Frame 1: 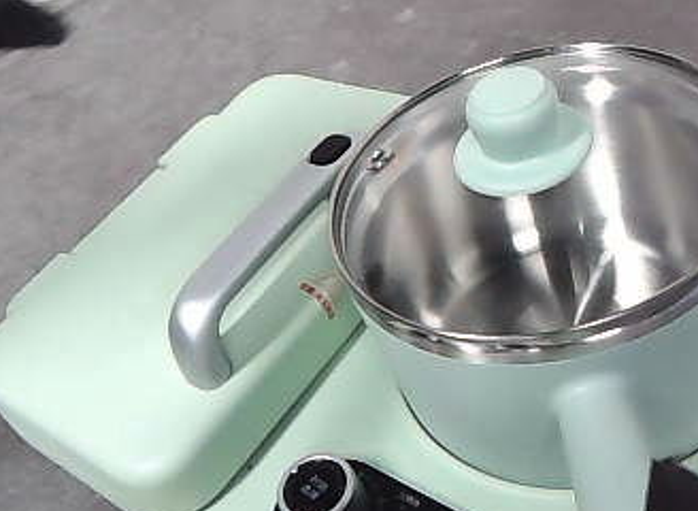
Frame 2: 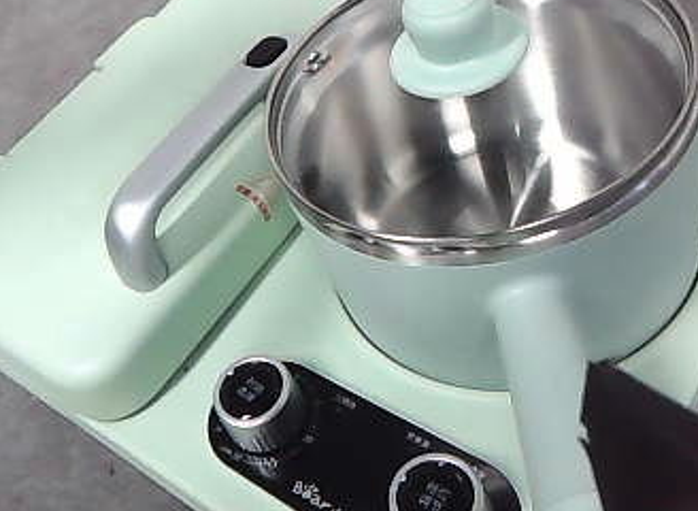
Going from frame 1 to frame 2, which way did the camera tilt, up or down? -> down
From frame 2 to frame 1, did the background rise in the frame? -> no
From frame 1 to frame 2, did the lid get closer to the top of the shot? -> yes
